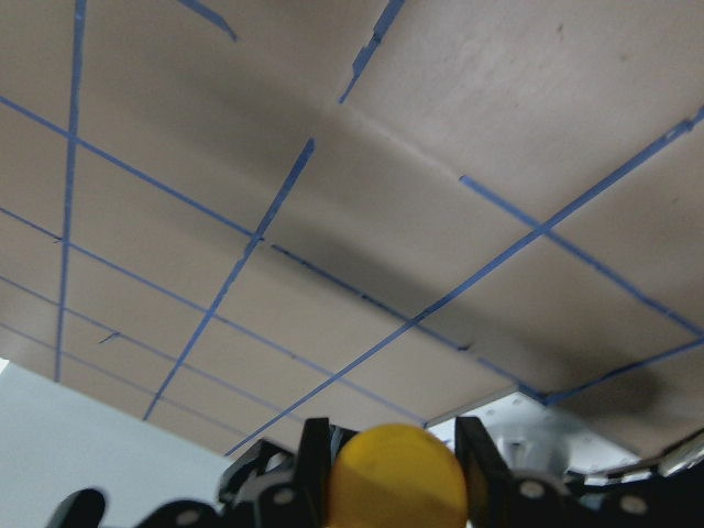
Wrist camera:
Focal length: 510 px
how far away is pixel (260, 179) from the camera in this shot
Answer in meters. Roughly 0.566 meters.
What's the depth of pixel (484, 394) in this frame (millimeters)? Maybe 798 millimeters.
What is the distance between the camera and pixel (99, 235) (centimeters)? I'd estimate 73.4 centimeters.
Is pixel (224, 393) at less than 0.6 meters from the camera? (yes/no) no
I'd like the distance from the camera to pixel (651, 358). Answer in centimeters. The camera is 62.9 centimeters from pixel (651, 358).
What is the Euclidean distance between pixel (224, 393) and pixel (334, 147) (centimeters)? Best guess: 72.5 centimeters.
